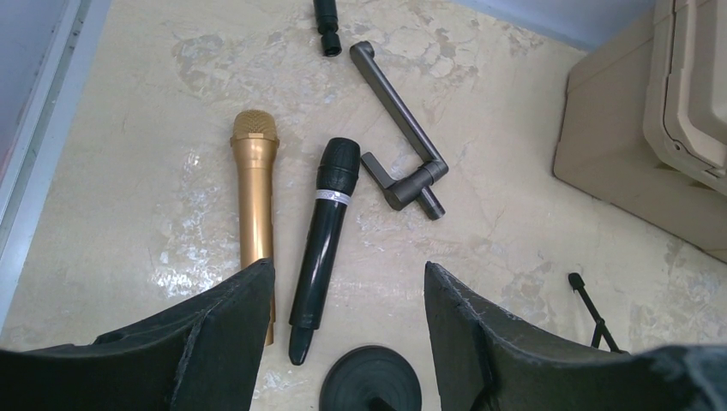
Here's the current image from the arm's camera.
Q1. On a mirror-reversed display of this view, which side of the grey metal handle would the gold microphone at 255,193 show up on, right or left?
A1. right

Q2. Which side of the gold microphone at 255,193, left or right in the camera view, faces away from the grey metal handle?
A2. left

